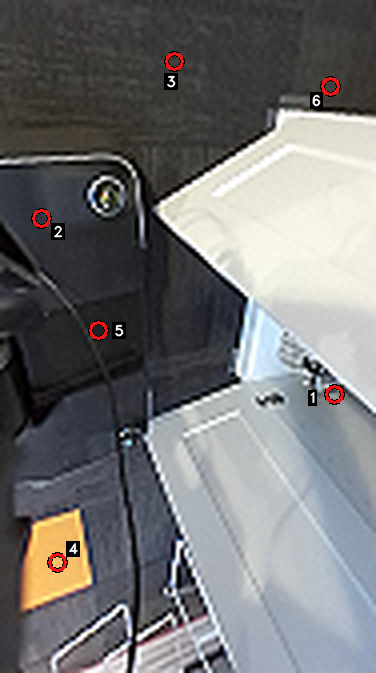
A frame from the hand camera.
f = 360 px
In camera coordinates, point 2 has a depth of 0.514 meters.
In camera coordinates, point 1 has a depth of 1.145 meters.
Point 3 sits 0.711 meters from the camera.
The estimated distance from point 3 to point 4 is 1.705 meters.
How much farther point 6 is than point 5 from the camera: 0.153 meters.
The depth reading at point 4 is 1.442 meters.
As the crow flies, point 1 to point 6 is 0.850 meters.
